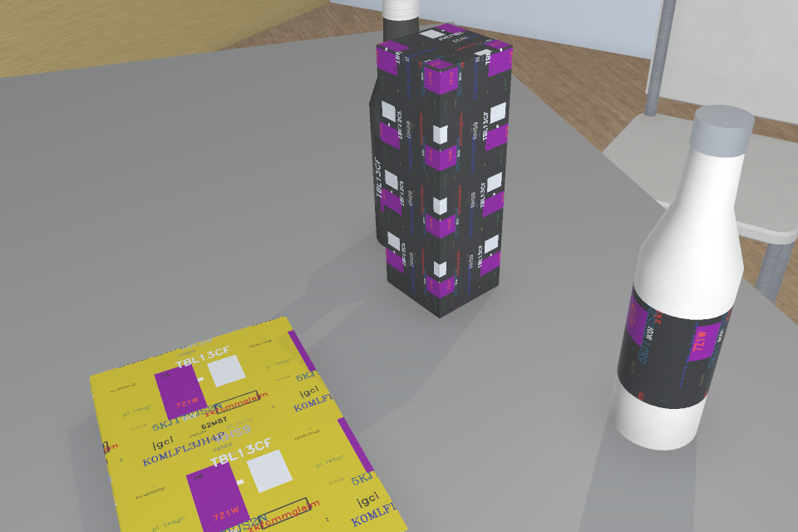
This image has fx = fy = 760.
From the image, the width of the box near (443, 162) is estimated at 0.10m.
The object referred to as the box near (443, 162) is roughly 0.23m long.
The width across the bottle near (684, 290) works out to 0.06m.
